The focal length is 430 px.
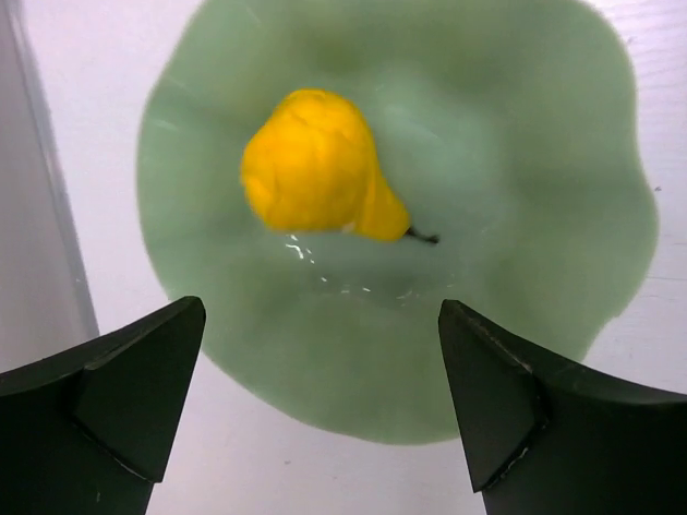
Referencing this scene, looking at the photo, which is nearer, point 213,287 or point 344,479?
point 213,287

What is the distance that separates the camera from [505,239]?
21.4 cm

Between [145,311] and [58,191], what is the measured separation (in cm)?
10.7

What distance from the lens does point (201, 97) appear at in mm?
187

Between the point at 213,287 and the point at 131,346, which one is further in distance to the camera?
the point at 213,287

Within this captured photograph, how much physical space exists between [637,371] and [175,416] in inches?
9.44

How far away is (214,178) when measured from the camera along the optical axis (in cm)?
21.3

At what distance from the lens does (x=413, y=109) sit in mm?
208

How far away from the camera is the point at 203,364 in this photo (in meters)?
0.319

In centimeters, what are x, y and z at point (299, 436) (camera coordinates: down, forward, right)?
(13.3, 31.4, -3.3)

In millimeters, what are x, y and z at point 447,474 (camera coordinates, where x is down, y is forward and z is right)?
(146, 288, 70)

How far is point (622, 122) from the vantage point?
164 mm

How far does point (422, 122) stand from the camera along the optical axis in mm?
210

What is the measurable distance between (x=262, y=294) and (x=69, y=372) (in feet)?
0.540

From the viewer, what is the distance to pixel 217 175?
0.213 metres

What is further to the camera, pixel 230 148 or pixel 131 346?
pixel 230 148

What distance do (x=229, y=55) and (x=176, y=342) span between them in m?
0.122

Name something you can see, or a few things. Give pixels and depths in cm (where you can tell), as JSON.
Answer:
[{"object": "short dark stem", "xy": [422, 237], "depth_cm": 23.2}, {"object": "pale mint-green shallow bowl", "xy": [517, 158], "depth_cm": 19.7}, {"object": "yellow pear", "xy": [310, 164]}]
